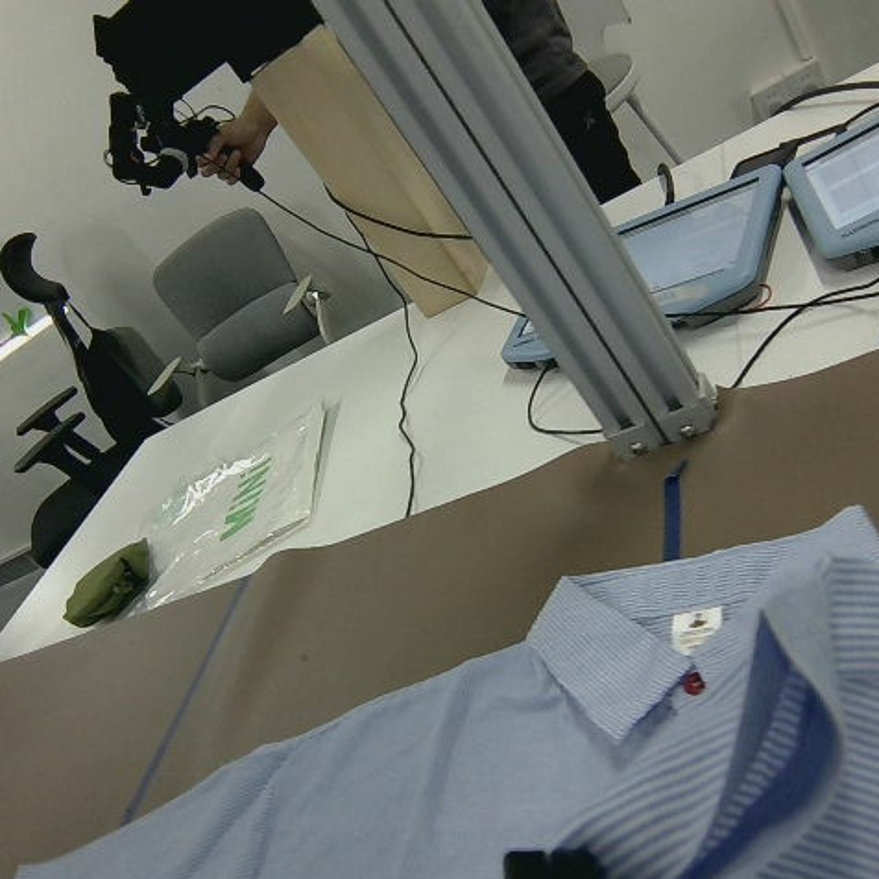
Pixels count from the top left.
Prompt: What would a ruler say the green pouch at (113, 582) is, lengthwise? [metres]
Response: 0.133

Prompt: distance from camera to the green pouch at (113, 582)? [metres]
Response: 1.094

